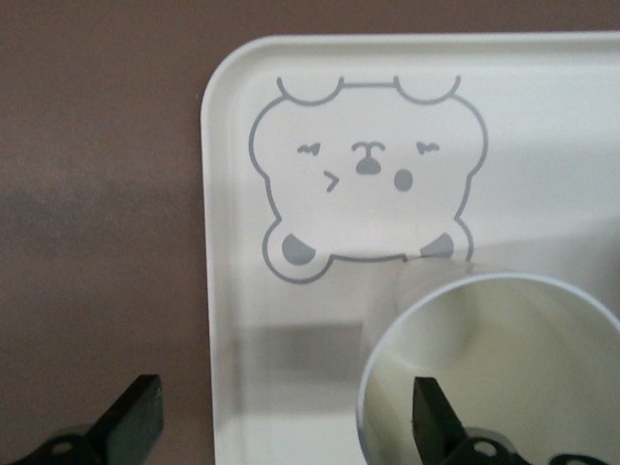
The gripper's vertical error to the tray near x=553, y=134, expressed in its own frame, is 10.5 cm up.
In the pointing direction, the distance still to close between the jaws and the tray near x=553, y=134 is 2.8 cm.
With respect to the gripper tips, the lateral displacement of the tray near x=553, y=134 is 11.4 cm to the right.
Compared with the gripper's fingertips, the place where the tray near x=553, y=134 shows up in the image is higher.
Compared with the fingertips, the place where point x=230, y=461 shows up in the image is lower.
